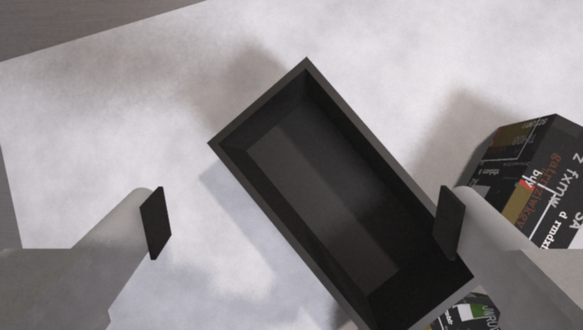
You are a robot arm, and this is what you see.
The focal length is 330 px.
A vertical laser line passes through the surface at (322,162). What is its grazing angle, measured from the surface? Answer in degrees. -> 90
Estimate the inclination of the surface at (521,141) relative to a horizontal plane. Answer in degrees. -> 90
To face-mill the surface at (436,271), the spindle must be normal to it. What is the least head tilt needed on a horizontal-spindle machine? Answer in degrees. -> 0
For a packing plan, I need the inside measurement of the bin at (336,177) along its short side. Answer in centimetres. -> 7.5
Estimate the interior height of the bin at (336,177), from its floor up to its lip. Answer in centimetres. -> 8.1
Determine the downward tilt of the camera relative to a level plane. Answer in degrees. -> 85
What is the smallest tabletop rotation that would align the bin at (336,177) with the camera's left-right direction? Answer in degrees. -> 50
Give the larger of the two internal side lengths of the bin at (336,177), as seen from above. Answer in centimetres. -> 16.6
